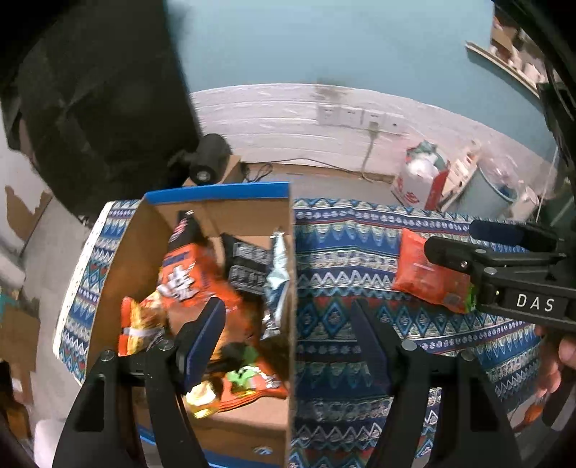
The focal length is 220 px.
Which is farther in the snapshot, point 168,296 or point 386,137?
point 386,137

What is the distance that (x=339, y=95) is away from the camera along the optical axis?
0.639 m

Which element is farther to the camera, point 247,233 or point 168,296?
point 247,233

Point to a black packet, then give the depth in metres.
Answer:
(248, 268), 0.257 metres

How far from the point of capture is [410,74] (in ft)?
1.618

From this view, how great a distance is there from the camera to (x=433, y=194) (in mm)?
659

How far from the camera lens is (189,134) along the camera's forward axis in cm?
76.3

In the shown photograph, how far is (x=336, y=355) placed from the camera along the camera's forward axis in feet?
0.781

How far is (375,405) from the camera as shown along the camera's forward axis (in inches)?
7.81

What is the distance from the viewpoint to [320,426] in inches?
7.45

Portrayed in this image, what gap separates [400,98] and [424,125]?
0.502ft

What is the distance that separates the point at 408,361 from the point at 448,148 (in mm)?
985

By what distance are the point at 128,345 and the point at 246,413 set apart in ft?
0.544

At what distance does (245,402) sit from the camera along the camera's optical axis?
18.8cm

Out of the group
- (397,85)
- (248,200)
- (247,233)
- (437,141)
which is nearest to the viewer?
(248,200)

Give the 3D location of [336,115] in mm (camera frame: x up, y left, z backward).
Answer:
(473, -186, -712)

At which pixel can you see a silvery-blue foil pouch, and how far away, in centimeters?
(279,284), 20.0 centimeters

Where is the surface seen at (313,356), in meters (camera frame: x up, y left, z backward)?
(-0.139, -0.033, -0.244)

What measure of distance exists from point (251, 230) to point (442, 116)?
2.716ft
